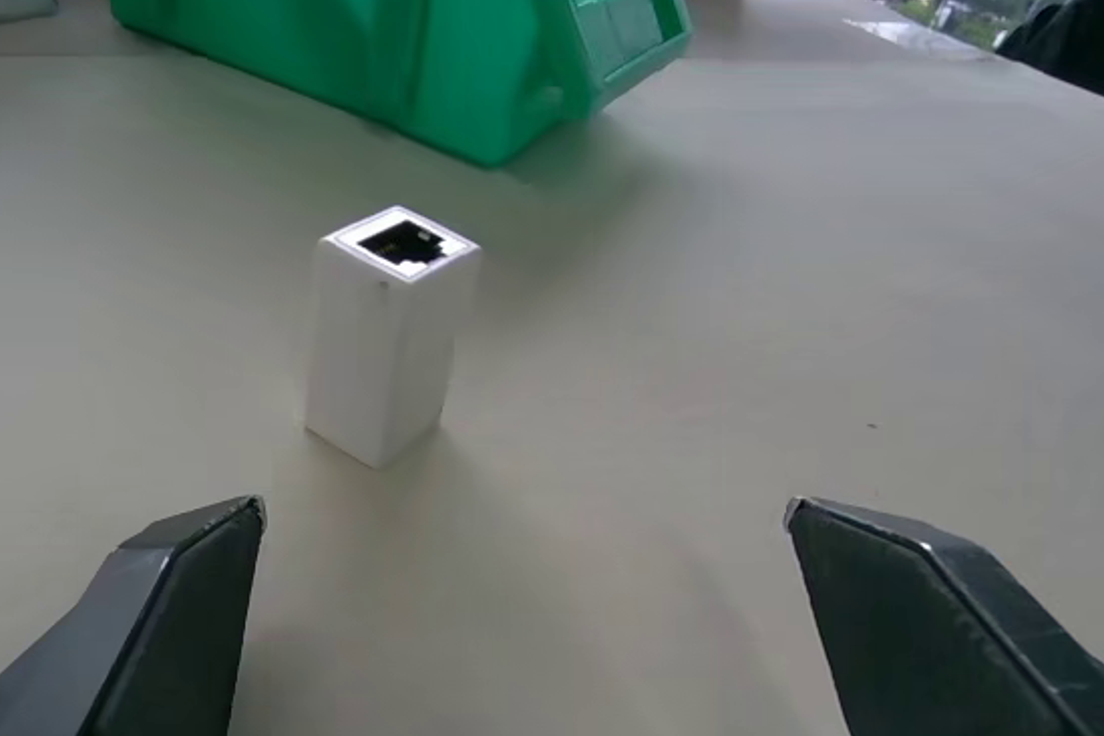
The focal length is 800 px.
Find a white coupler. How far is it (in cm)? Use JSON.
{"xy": [389, 332], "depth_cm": 11.5}
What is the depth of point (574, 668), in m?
0.111
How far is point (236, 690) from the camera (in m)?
0.097
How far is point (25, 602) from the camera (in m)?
0.097
